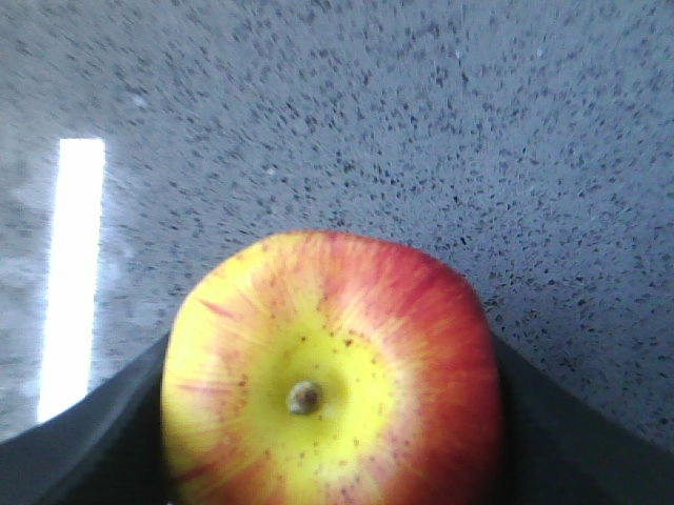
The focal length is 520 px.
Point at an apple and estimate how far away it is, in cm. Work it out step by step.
Pixel: (331, 378)
Opposite edges: (165, 367), (496, 367)
Span in pixels = 496 - 165 = 331 px
Actual span: about 6.0 cm
Distance = focal length * actual span / span in pixels = 520 * 6.0 / 331 = 9.4 cm
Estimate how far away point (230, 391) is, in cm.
9.0
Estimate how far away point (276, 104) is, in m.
0.215
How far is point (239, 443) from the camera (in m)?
0.088
